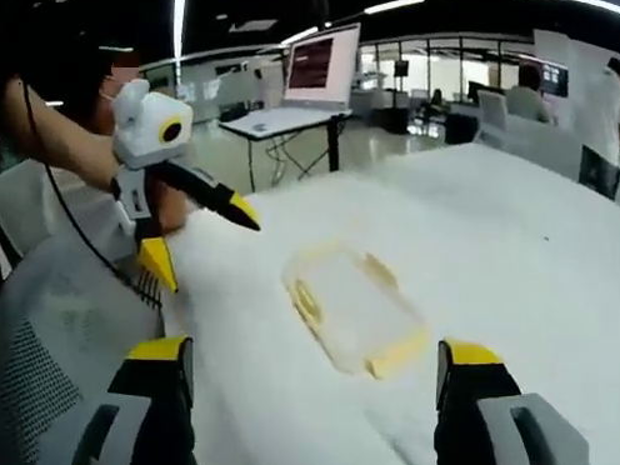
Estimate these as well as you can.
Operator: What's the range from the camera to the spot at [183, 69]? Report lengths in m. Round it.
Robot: around 4.3 meters
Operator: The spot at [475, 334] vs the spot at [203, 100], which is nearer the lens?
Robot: the spot at [475, 334]
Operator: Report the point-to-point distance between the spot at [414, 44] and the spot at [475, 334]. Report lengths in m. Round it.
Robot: around 6.0 meters
